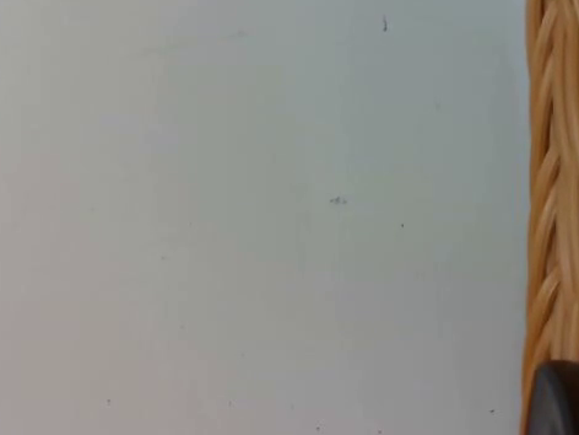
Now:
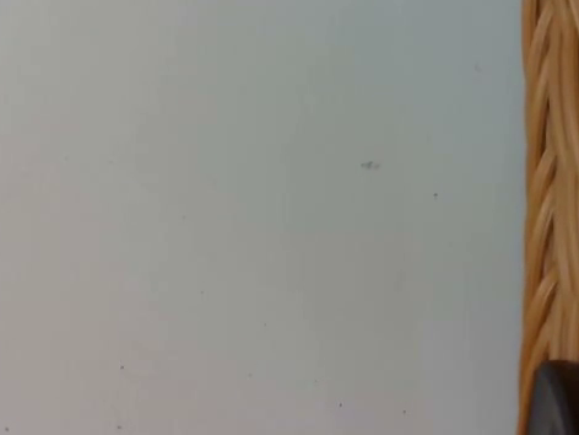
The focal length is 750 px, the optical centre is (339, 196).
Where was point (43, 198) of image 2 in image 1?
[33, 245]
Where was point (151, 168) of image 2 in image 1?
[134, 212]
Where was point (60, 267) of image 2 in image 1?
[50, 308]
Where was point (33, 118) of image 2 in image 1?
[22, 171]
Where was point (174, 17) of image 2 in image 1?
[153, 71]
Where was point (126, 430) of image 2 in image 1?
out of view
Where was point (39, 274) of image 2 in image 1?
[31, 316]
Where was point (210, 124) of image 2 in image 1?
[189, 168]
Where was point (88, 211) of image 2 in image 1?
[76, 255]
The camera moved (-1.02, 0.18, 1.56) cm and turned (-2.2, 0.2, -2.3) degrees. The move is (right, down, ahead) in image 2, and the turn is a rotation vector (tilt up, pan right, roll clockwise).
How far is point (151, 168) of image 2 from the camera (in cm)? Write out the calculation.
In image 1: (134, 212)
Lens distortion: small
Without the rotation = (134, 212) rotated by (2.2, -0.2, 2.3) degrees = (131, 175)
Parallax in x = 131 - 151 = -20 px
Pixels from centre = 131 - 339 = -208 px
Depth = (focal length * move right - pixels from centre * move ahead) / parallax = (750 * (-1.02) - (-208) * 1.56) / (-20) = (-765 - (-324.48)) / (-20) = -440.52 / (-20) = 22.0 cm
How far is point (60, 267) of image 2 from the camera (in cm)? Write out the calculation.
In image 1: (50, 308)
Lens distortion: small
Without the rotation = (50, 308) rotated by (2.2, -0.2, 2.3) degrees = (45, 267)
Parallax in x = 45 - 60 = -15 px
Pixels from centre = 45 - 339 = -294 px
Depth = (focal length * move right - pixels from centre * move ahead) / parallax = (750 * (-1.02) - (-294) * 1.56) / (-15) = (-765 - (-458.64)) / (-15) = -306.36 / (-15) = 20.4 cm
